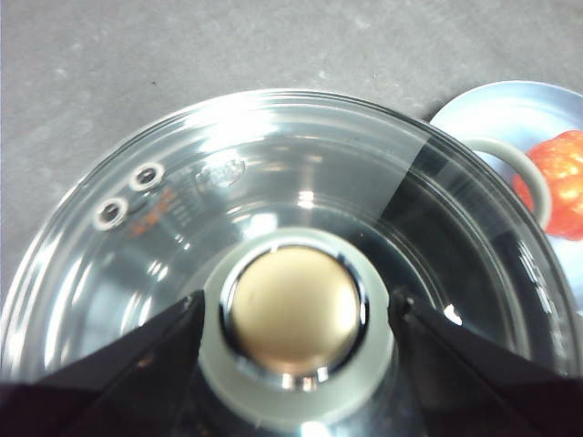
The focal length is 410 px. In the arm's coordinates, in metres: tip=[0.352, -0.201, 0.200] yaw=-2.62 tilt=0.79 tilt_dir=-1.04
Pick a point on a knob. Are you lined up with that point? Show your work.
Knob: at (293, 305)
Where the gripper would land, going straight down: (298, 302)
Gap right in the picture ≈ -0.001 m
Gap up in the picture ≈ -0.003 m
Picture right, in the arm's axes = (cos(yaw), sin(yaw)) = (cos(-2.62), sin(-2.62)) = (-0.867, -0.498)
Picture up, in the arm's axes = (-sin(yaw), cos(yaw)) = (0.498, -0.867)
Move = gap right × picture right + gap up × picture up = -0.001 × (-0.867, -0.498) + (-0.003) × (0.498, -0.867) = (-0.001, 0.003) m
New position = tip + move = (0.352, -0.201) + (-0.001, 0.003) = (0.351, -0.198) m
Distance to move = √((-0.001)² + 0.003²) = 0.003 m
Lined up (within 0.02 m)? 0.003 < 0.02, so yes
